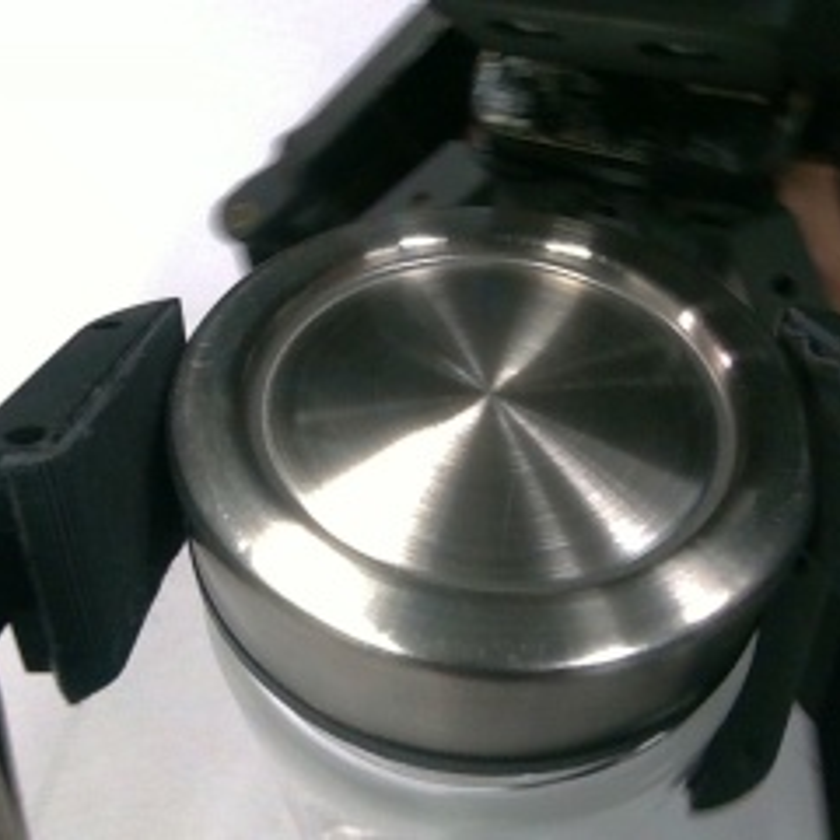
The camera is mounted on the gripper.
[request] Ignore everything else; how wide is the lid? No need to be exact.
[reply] Looks like 6 centimeters.
